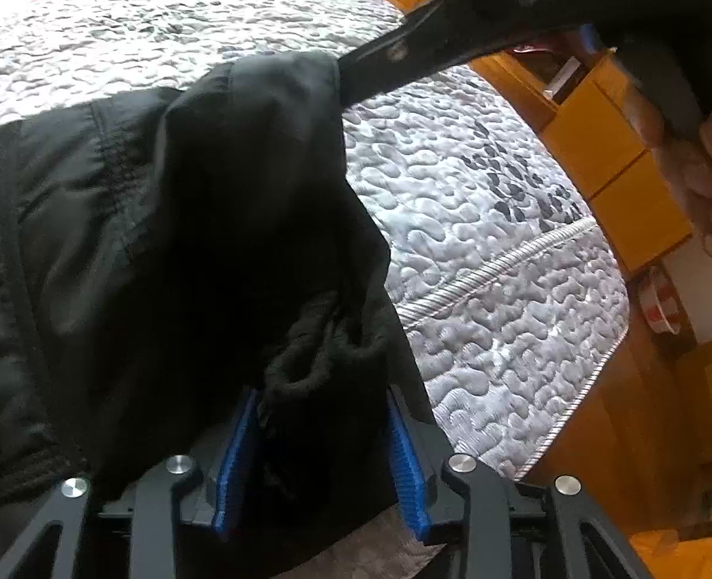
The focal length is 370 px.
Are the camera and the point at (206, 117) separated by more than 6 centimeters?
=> Yes.
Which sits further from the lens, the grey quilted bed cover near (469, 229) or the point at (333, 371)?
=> grey quilted bed cover near (469, 229)
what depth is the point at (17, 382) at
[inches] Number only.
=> 2.5
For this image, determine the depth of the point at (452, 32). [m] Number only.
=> 0.074
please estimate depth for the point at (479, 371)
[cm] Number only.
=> 25.7
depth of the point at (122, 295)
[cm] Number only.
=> 8.0
